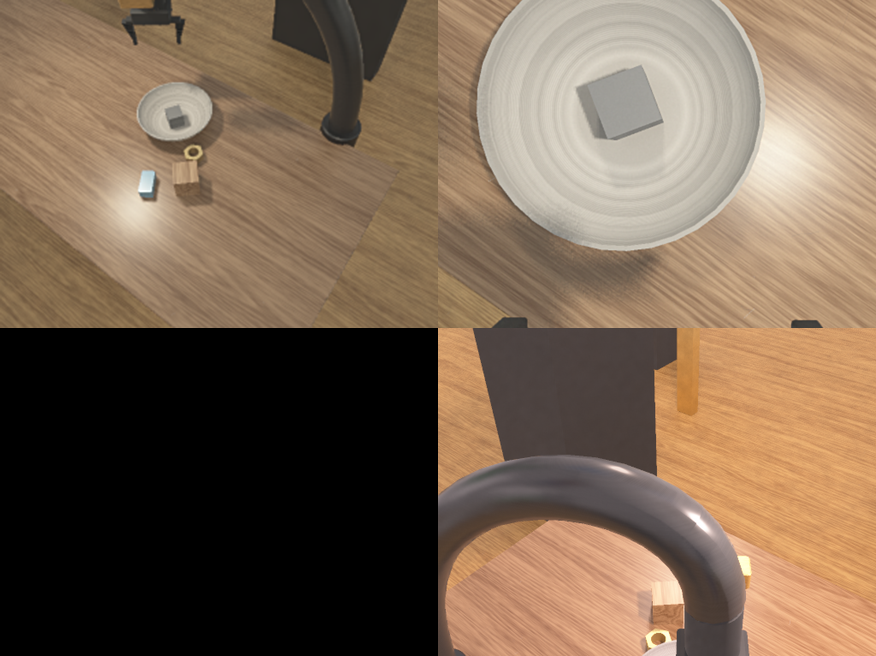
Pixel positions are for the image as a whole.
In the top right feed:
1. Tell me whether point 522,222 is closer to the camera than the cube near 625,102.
no
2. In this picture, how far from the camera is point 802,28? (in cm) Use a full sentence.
Looking through the camera, point 802,28 is about 29.3 cm away.
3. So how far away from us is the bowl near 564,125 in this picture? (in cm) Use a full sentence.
Seen from the camera, the bowl near 564,125 lies at a depth of 29.9 cm.
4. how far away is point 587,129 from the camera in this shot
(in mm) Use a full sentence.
The z-distance from the camera to point 587,129 is 299 mm.
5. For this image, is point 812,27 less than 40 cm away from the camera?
yes
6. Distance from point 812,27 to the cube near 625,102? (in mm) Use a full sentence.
The segment joining the cube near 625,102 and point 812,27 has a length of 144 mm.
